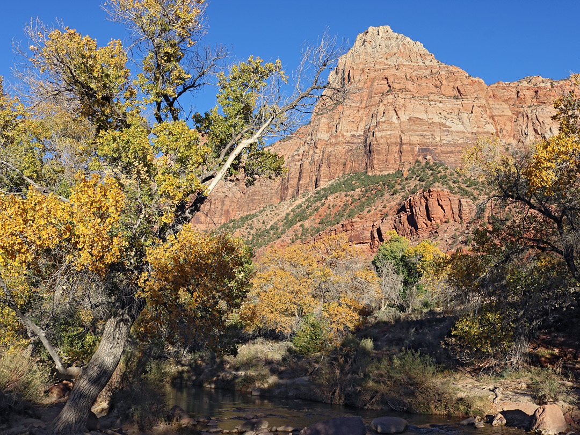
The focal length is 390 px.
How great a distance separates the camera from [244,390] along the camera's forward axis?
20.8 meters

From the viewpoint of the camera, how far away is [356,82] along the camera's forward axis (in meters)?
9.82

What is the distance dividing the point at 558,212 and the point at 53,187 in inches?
537

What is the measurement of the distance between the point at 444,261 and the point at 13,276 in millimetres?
13190

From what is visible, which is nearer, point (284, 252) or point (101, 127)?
point (101, 127)

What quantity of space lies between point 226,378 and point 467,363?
13061 mm

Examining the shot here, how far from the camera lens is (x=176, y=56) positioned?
29.0 feet

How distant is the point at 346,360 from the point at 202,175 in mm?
14711

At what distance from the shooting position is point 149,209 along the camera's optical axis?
6945 mm

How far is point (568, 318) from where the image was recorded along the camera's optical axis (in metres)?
15.5

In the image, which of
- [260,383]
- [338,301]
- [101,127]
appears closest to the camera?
[101,127]

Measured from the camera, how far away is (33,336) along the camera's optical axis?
469 inches

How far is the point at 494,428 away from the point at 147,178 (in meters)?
11.1

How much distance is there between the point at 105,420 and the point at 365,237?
195 feet

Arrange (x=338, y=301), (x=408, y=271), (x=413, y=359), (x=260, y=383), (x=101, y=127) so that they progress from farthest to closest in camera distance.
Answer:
(x=408, y=271)
(x=338, y=301)
(x=260, y=383)
(x=413, y=359)
(x=101, y=127)

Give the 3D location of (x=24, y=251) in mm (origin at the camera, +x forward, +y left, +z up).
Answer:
(6020, 4070, -515)

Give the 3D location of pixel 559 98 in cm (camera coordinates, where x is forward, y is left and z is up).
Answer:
(1079, -741, 327)

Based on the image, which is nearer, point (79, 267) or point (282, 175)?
point (79, 267)

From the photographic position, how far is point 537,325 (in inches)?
571

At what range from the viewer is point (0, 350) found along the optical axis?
38.8 ft

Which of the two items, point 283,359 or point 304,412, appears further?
point 283,359

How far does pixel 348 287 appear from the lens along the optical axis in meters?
25.6

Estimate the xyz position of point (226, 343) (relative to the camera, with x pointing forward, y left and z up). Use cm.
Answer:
(841, 135, -271)
